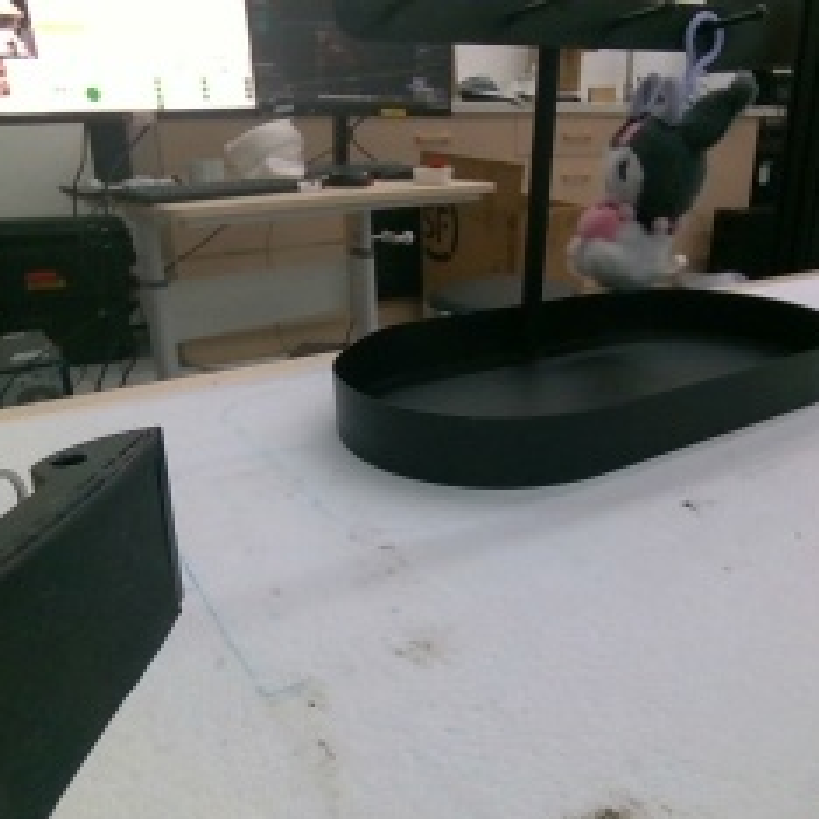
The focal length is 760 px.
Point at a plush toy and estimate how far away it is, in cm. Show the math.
Location: (656, 169)
Edge pixels: (611, 153), (698, 190)
Size in pixels = √((698 - 611)² + (190 - 153)²) = 95 px
Real size ≈ 5.4 cm
Depth = focal length · real size / size in pixels = 760 · 5.4 / 95 = 43.2 cm
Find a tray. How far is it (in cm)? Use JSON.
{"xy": [537, 393], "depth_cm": 40.2}
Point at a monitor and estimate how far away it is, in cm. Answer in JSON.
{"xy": [47, 61], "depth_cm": 140.6}
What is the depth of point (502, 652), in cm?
20.9
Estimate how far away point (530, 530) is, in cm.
27.1
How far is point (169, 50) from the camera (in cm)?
153.7
